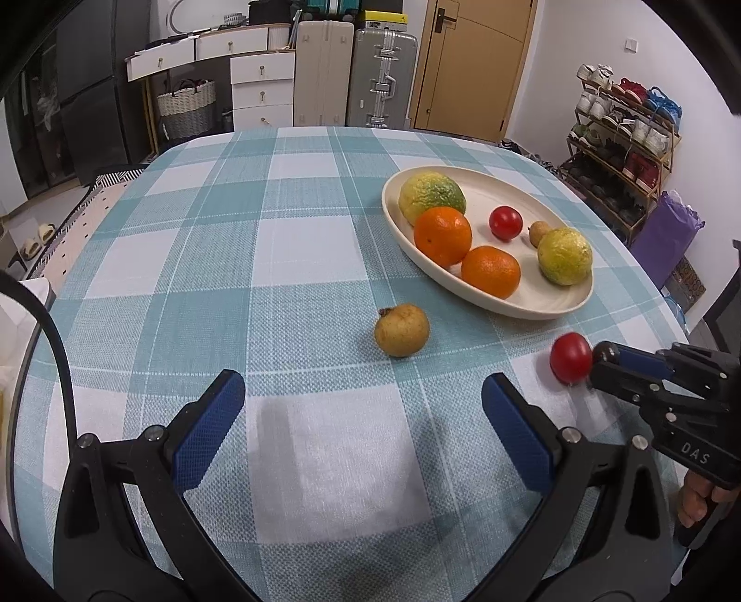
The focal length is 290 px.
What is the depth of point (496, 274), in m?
0.199
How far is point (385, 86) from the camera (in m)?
1.587
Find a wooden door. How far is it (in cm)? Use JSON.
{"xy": [473, 65], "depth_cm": 209.0}
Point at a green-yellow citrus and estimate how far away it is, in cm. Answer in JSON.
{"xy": [431, 197], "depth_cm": 24.4}
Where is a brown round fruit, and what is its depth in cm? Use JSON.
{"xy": [402, 330], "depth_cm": 16.9}
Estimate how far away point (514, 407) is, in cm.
8.2
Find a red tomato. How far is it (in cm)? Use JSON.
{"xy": [505, 222], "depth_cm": 27.5}
